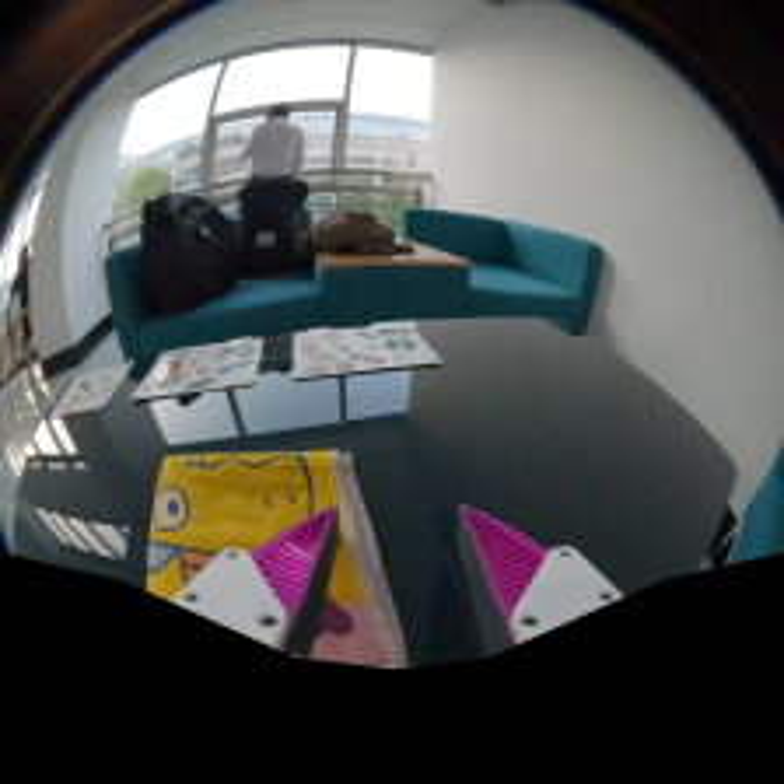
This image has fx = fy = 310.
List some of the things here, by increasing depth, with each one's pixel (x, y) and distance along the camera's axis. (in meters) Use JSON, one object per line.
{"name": "yellow cartoon towel", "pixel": [204, 505], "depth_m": 0.181}
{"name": "white sticker sheet", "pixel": [229, 362], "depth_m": 0.417}
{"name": "white sticker sheet", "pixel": [383, 344], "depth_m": 0.479}
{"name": "black backpack", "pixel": [187, 260], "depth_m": 0.665}
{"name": "brown jacket", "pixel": [341, 229], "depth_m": 0.825}
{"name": "wooden side table", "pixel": [428, 281], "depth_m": 0.873}
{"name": "black backpack", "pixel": [267, 204], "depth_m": 0.962}
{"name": "teal sofa", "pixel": [516, 267], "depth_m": 1.443}

